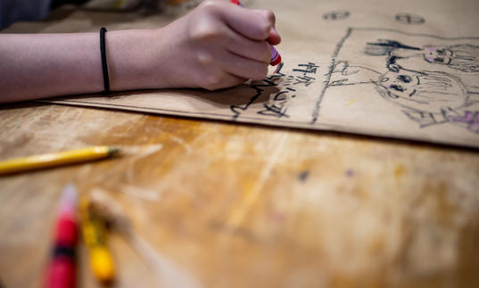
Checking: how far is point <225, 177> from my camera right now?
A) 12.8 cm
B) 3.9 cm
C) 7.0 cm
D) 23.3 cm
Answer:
D) 23.3 cm
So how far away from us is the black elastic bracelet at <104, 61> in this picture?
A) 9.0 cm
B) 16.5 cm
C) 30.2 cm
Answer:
C) 30.2 cm
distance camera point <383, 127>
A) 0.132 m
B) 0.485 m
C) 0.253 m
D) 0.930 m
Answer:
C) 0.253 m
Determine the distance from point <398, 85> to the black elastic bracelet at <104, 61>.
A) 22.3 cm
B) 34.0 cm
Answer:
A) 22.3 cm
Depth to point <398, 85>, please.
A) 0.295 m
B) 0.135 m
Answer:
A) 0.295 m
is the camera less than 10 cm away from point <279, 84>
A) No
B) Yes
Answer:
A) No
